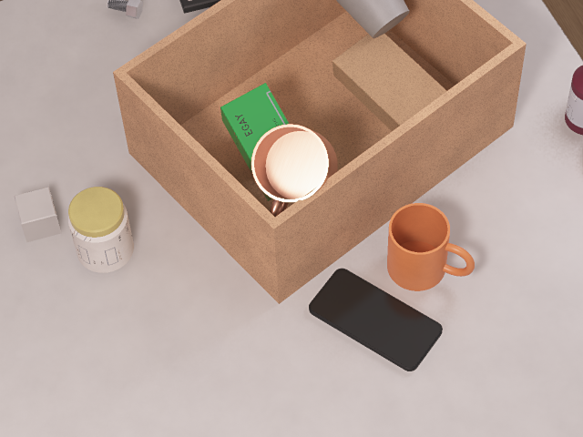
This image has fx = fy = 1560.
The distance from the camera to the bolt @ (127,7) is 2.13m.
The depth of pixel (366,124) is 2.04m.
The distance between the lens and the box @ (385,79) is 1.96m.
The scene depth at the block @ (37,214) is 1.92m.
The z-distance from the camera to the jar @ (100,229) is 1.85m.
The range from the camera to pixel (460,309) is 1.89m.
The depth of pixel (219,129) is 2.04m.
